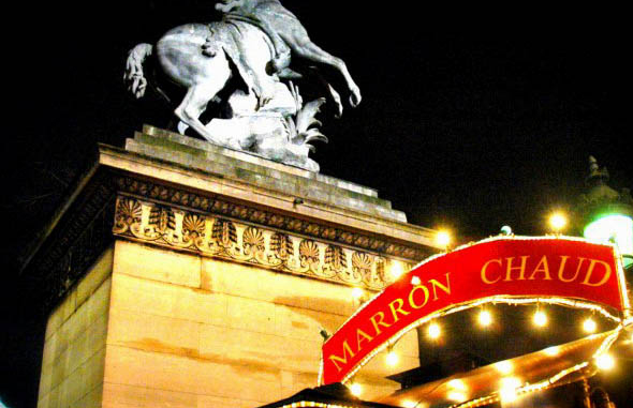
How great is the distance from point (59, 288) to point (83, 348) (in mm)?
1933

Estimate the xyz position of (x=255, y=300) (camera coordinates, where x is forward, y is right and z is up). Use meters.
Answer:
(10.15, -0.78, -1.24)

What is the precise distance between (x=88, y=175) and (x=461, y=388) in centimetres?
540

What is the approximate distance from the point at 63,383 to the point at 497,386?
5681 millimetres

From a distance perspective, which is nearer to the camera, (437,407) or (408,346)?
(437,407)

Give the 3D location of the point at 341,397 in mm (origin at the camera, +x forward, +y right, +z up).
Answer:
(6171, 197, -1522)

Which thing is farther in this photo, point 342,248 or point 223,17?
point 223,17

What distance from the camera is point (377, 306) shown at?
28.8ft

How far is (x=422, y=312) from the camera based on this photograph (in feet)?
27.5

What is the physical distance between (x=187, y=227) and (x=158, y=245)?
20.3 inches

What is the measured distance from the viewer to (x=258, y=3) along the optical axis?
14.1 meters

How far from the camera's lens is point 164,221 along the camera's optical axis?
32.9ft

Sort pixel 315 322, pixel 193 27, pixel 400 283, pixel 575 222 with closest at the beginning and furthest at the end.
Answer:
1. pixel 400 283
2. pixel 315 322
3. pixel 193 27
4. pixel 575 222

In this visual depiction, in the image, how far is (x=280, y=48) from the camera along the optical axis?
13.7 meters

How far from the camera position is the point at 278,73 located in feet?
44.7

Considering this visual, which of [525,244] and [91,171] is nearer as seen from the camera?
[525,244]

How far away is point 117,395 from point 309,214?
368 centimetres

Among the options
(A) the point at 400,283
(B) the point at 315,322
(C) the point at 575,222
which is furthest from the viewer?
(C) the point at 575,222

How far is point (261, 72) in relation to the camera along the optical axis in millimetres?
13269

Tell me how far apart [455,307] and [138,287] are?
3739 mm

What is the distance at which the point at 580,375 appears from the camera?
25.8 feet

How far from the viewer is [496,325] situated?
15.2 m

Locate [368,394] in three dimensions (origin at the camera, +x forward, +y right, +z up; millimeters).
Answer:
(10361, 683, -2512)
